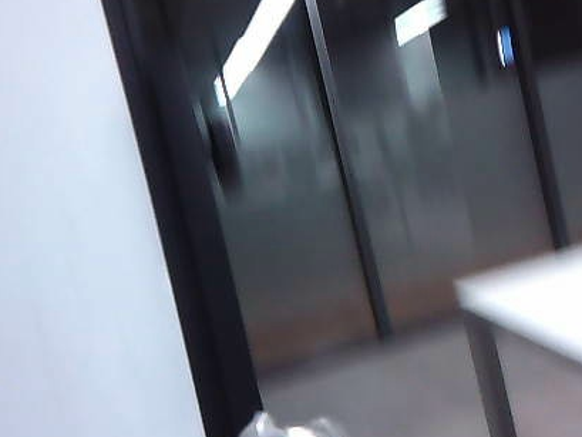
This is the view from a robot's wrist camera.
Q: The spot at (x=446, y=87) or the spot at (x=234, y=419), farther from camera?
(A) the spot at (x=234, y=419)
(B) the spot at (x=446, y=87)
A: (B) the spot at (x=446, y=87)
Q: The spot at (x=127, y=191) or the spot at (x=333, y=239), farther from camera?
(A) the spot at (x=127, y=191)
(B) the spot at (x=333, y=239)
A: (B) the spot at (x=333, y=239)
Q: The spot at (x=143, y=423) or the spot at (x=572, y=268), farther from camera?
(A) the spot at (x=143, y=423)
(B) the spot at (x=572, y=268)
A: (B) the spot at (x=572, y=268)
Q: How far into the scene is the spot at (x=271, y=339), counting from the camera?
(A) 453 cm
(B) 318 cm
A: (B) 318 cm
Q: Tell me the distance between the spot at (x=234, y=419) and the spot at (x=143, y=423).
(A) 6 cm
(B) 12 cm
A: (A) 6 cm
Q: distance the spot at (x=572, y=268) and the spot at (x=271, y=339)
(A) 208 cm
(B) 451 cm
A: (A) 208 cm
